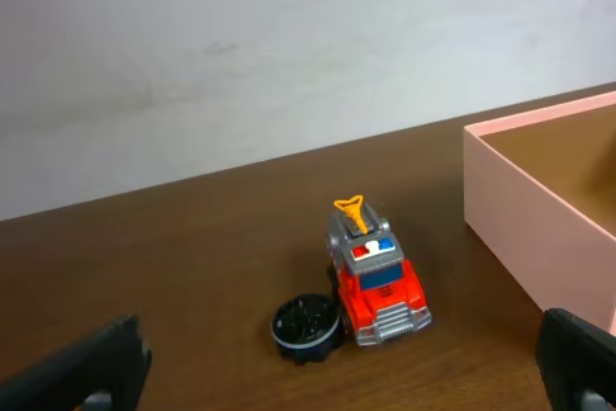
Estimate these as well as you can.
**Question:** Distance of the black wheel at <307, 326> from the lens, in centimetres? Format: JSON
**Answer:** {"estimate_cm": 30.3}

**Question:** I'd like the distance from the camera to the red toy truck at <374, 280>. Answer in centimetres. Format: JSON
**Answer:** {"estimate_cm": 28.6}

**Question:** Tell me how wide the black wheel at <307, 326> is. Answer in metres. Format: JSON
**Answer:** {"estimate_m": 0.052}

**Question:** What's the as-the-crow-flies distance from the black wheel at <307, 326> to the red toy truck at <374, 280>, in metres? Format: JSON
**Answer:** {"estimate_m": 0.063}

